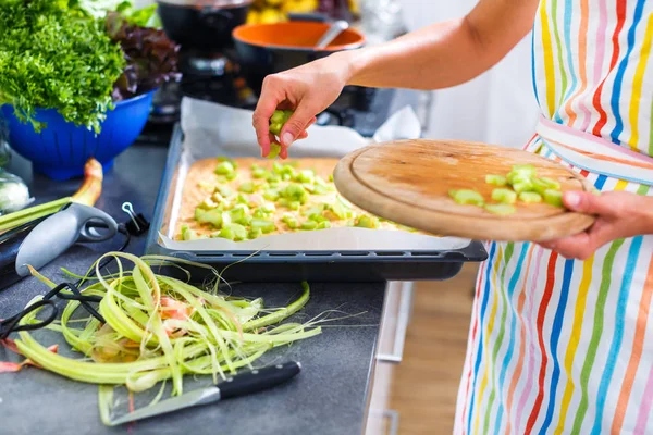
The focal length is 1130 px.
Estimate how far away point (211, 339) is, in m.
1.241
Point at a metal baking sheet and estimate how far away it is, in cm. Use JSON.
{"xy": [294, 246], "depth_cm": 140.8}
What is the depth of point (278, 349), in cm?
126.3
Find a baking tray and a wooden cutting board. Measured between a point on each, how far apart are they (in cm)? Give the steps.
Baking tray: at (296, 258), depth ~ 134.2 cm
Wooden cutting board: at (445, 170), depth ~ 127.0 cm
Gap across the image ~ 19.7 cm
Depth gap = 134.2 - 127.0 = 7.2 cm
Distance = sqrt(gap across the image**2 + depth gap**2) = sqrt(19.7**2 + 7.2**2) = 21.0 cm
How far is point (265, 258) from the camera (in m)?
1.346
